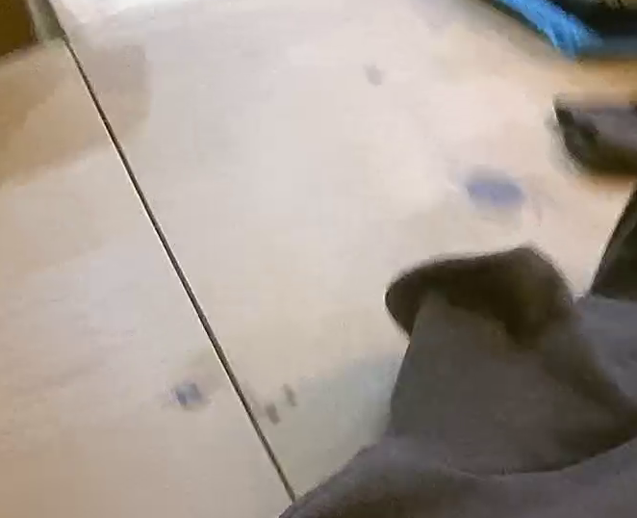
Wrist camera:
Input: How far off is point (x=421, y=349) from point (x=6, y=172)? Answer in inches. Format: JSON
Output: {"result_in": 9.0}
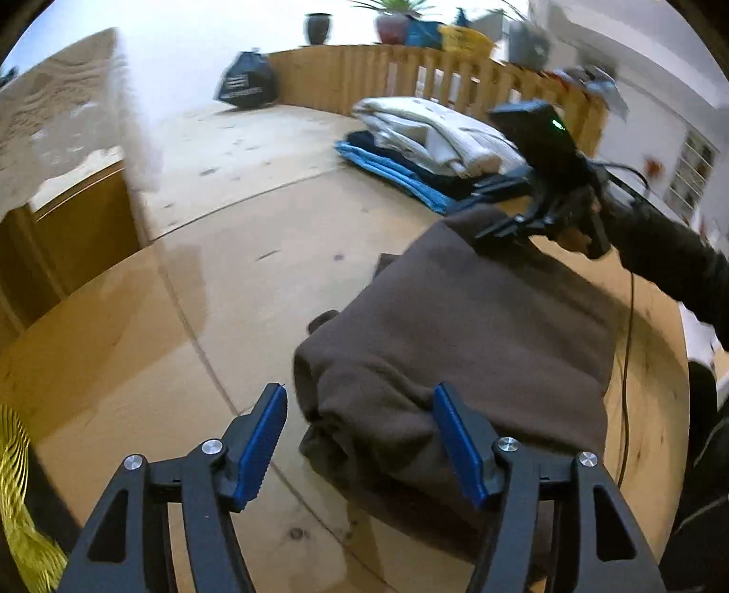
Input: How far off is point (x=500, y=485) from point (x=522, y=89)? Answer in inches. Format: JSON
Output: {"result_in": 26.9}
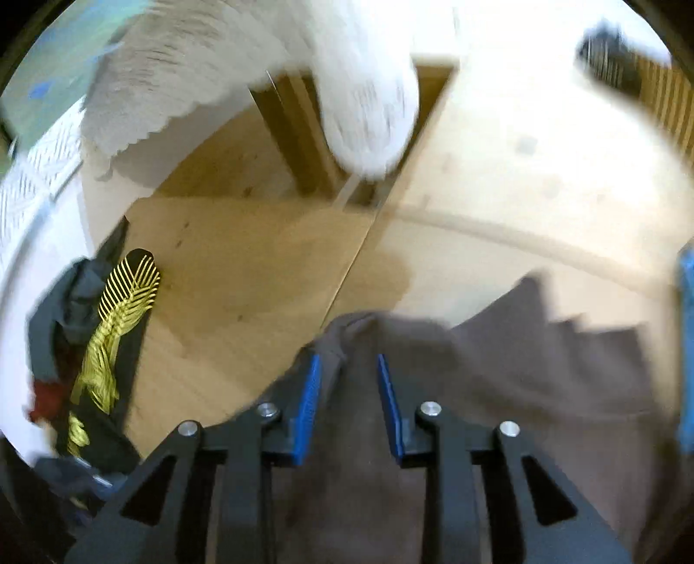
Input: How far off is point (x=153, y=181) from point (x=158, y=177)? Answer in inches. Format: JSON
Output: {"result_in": 0.6}
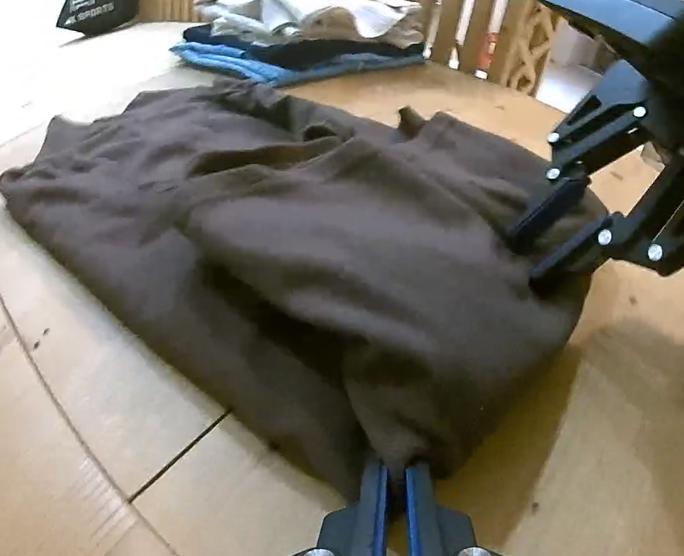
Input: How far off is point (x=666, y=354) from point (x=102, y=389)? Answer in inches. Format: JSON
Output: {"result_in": 11.6}
